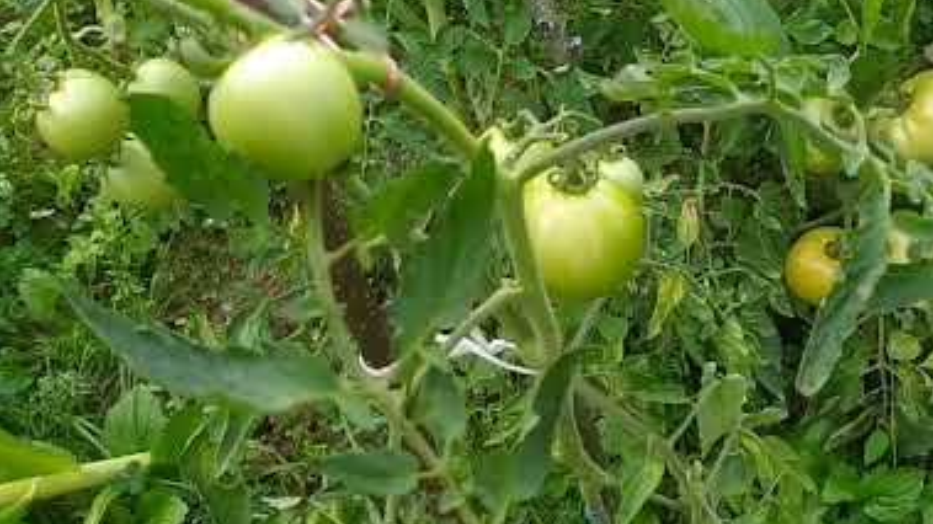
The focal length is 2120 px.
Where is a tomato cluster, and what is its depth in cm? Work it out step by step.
Position in the image: (244, 116)
Endpoints: (38, 131), (360, 102)
Size in pixels = sqrt((360 - 38)**2 + (131 - 102)**2) = 323 px
Physical size ~ 14.4 cm
Distance from the camera = focal length * physical size / size in pixels = 2120 * 14.4 / 323 = 94.5 cm
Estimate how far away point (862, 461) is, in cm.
212.0
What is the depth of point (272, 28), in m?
0.95
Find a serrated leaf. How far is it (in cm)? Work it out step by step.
Position in the image: (212, 365)
Endpoints: (67, 301), (333, 397)
Size in pixels = sqrt((333 - 67)**2 + (397 - 301)**2) = 283 px
Physical size ~ 12.2 cm
Distance from the camera = focal length * physical size / size in pixels = 2120 * 12.2 / 283 = 91.4 cm
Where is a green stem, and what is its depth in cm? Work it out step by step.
Position in the image: (675, 121)
Endpoints: (518, 163), (850, 143)
Size in pixels = sqrt((850 - 518)**2 + (163 - 143)**2) = 333 px
Physical size ~ 16.6 cm
Distance from the camera = focal length * physical size / size in pixels = 2120 * 16.6 / 333 = 105.7 cm
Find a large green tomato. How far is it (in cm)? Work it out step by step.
Position in the image: (289, 109)
Endpoints: (215, 84), (360, 134)
Size in pixels = sqrt((360 - 215)**2 + (134 - 84)**2) = 153 px
Physical size ~ 6.8 cm
Distance from the camera = focal length * physical size / size in pixels = 2120 * 6.8 / 153 = 94.2 cm
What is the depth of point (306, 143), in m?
0.94
